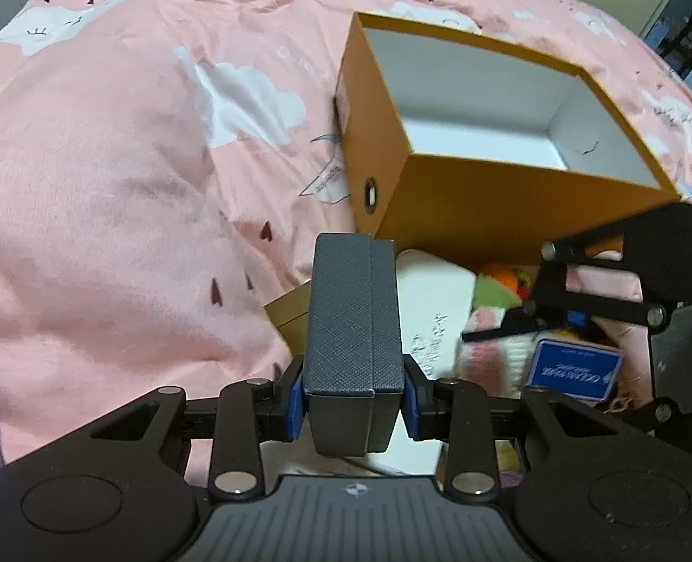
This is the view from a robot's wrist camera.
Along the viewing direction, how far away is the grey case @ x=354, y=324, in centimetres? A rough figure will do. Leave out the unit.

13

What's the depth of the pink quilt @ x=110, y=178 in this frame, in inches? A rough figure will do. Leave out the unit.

7

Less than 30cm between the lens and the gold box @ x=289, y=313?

Yep.

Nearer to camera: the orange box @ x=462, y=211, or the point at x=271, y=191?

orange box @ x=462, y=211

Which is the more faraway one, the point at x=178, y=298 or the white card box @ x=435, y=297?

white card box @ x=435, y=297

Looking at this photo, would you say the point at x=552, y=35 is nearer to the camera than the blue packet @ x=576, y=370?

Nope.

